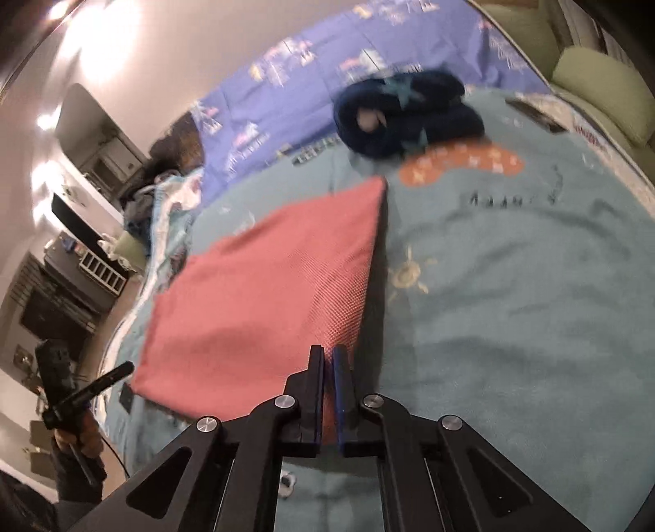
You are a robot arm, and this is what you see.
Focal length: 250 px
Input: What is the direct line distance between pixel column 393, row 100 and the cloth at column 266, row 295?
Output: Approx. 0.278m.
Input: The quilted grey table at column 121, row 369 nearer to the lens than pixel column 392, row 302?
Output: No quilted grey table in this image.
